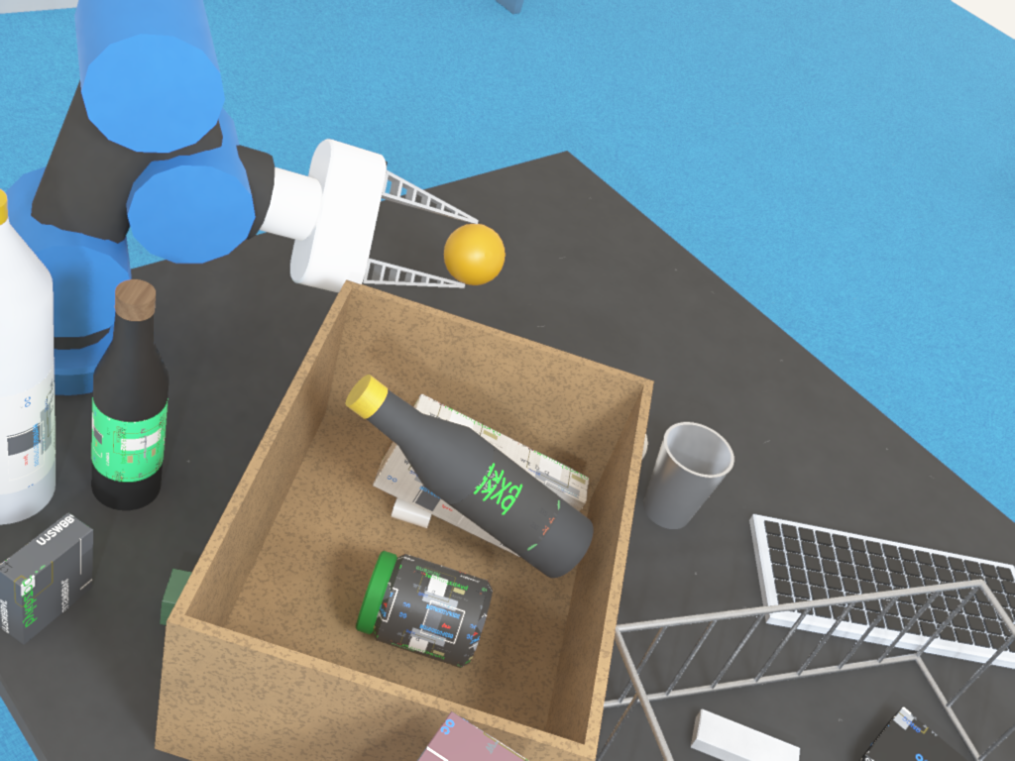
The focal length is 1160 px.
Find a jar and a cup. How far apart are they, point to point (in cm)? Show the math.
Jar: at (425, 608), depth ≈ 94.8 cm
Cup: at (681, 485), depth ≈ 112.7 cm
Difference in the image plane ≈ 25.1 cm
Depth difference = 112.7 - 94.8 = 17.9 cm
Total distance = √(difference in the image plane² + depth difference²) = √(25.1² + 17.9²) = 30.8 cm
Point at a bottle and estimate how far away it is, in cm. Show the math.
Location: (130, 405)
Edges: (93, 393), (167, 396)
Size in pixels = √((167 - 93)² + (396 - 393)²) = 74 px
True size ≈ 5.7 cm
Depth = focal length × true size / size in pixels = 1160 × 5.7 / 74 = 89.4 cm
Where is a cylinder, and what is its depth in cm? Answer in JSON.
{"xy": [410, 513], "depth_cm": 108.3}
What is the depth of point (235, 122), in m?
2.95
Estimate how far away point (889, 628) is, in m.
1.14
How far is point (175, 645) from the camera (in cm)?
78.5
